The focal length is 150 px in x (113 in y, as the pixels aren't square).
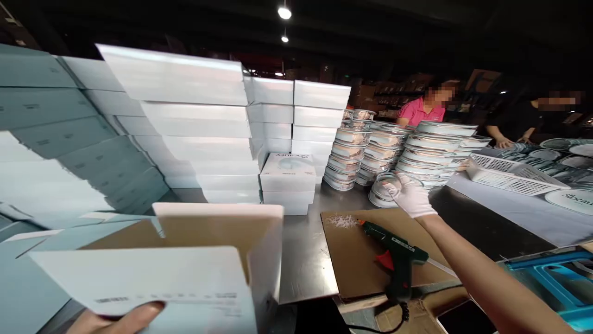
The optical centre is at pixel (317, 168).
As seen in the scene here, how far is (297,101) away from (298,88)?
3.6cm

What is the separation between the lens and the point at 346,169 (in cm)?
55.4

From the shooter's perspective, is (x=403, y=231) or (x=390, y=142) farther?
(x=390, y=142)

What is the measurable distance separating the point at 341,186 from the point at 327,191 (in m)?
0.090

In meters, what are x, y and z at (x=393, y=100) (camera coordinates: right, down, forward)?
(2.522, -3.023, 4.918)

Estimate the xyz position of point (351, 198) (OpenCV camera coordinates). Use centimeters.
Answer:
(14.9, 17.8, 66.3)

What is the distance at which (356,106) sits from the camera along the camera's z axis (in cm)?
533.5

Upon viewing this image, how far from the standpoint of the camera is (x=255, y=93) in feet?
1.156

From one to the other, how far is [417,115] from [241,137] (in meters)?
1.372

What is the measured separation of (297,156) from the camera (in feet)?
1.592

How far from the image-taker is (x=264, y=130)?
17.36 inches

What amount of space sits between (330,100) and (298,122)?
0.118 meters

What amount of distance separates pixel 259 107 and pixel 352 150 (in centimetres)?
32.3

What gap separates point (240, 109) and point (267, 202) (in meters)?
0.309

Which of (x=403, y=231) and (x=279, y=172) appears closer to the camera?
(x=279, y=172)

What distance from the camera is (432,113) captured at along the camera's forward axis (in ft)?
3.880

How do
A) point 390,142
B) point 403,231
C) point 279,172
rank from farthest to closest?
point 390,142
point 403,231
point 279,172

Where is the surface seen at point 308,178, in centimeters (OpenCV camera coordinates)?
(-2.6, 3.6, 37.9)

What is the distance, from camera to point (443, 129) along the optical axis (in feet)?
1.522

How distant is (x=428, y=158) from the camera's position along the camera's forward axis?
0.519 meters

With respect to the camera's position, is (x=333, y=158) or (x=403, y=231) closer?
(x=403, y=231)

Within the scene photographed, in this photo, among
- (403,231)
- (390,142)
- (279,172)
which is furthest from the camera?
(390,142)

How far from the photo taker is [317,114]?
1.335 feet
